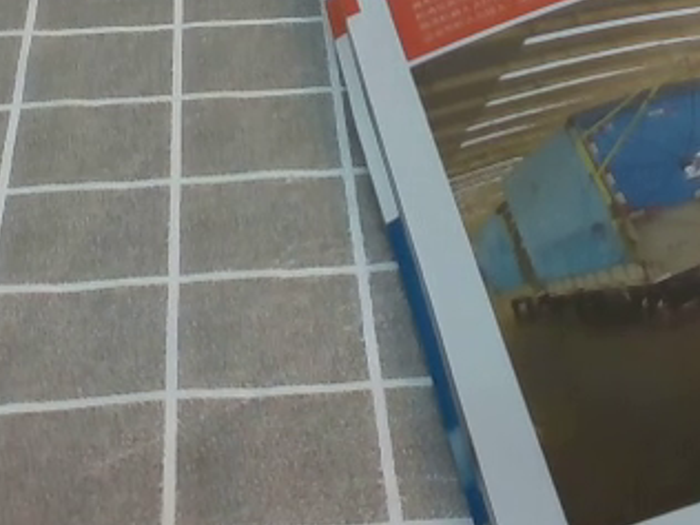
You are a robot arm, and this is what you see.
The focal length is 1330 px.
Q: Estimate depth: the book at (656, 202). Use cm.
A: About 30.9 cm from the camera.
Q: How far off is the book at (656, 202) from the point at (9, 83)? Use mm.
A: Looks like 197 mm.
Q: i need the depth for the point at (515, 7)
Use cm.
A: Estimated at 36.7 cm.
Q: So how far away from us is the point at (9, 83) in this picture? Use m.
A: Around 0.397 m.
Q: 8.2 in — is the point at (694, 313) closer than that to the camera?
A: No.
